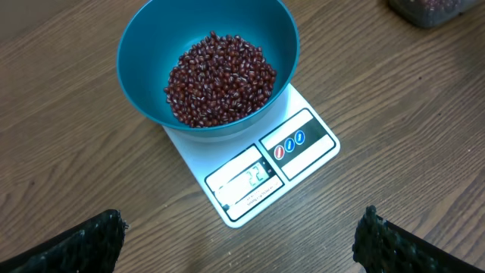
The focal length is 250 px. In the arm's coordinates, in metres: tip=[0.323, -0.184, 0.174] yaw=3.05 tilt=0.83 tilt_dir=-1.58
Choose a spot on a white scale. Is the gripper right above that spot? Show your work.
White scale: pixel (298, 144)
Going straight down, the gripper lands at: (255, 230)
Gap right in the image ≈ 0.049 m
Gap up in the image ≈ 0.088 m
Image right, in the arm's axes = (cos(yaw), sin(yaw)) = (cos(3.05), sin(3.05)) = (-0.996, 0.091)
Image up, in the arm's axes = (-sin(yaw), cos(yaw)) = (-0.091, -0.996)
Move = gap right · image right + gap up · image up = 0.049 · (-0.996, 0.091) + 0.088 · (-0.091, -0.996) = (-0.057, -0.083) m
Target = tip + move = (0.323, -0.184) + (-0.057, -0.083) = (0.266, -0.267) m
Distance to move = √((-0.057)² + (-0.083)²) = 0.101 m
Lined up (within 0.02 m)? 0.101 ≥ 0.02, so no
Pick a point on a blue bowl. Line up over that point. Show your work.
Blue bowl: pixel (140, 83)
Going straight down, the gripper lands at: (255, 230)
Gap right in the image ≈ -0.111 m
Gap up in the image ≈ 0.132 m
Image right, in the arm's axes = (cos(yaw), sin(yaw)) = (cos(3.05), sin(3.05)) = (-0.996, 0.091)
Image up, in the arm's axes = (-sin(yaw), cos(yaw)) = (-0.091, -0.996)
Move = gap right · image right + gap up · image up = -0.111 · (-0.996, 0.091) + 0.132 · (-0.091, -0.996) = (0.099, -0.142) m
Target = tip + move = (0.323, -0.184) + (0.099, -0.142) = (0.422, -0.326) m
Distance to move = √(0.099² + (-0.142)²) = 0.173 m
Lined up to begin with (within 0.02 m)? 0.173 ≥ 0.02, so no
